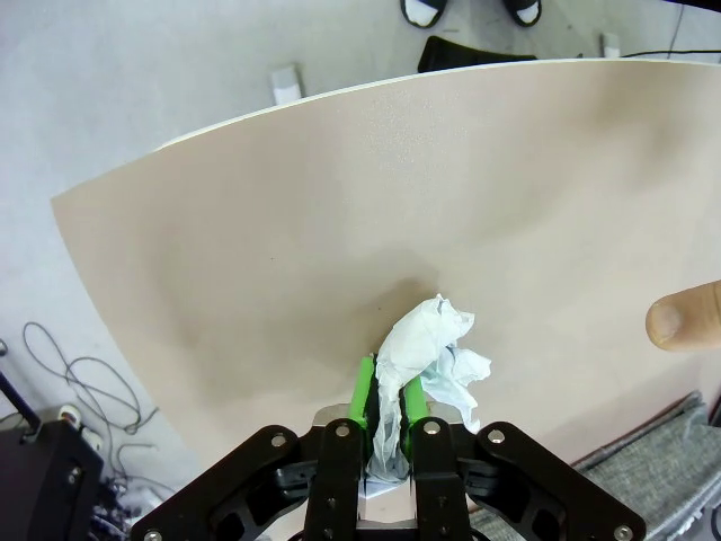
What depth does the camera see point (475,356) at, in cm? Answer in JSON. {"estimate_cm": 15.3}
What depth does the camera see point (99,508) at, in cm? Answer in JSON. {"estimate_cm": 143.3}
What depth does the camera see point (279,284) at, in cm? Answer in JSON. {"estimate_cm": 14.1}
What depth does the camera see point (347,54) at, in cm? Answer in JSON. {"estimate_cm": 88.3}
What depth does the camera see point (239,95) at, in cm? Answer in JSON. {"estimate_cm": 87.6}
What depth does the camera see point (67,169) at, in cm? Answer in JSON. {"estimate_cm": 84.8}
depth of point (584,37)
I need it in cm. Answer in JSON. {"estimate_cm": 94.3}
